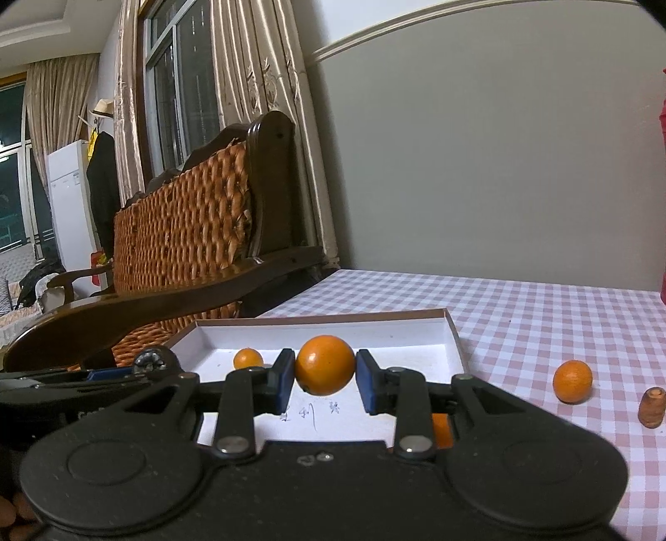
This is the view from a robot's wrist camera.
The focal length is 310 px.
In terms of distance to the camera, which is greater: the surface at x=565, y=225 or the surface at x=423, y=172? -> surface at x=423, y=172
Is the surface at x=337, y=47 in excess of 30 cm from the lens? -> Yes.
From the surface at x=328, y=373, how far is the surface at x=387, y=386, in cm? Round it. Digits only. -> 4
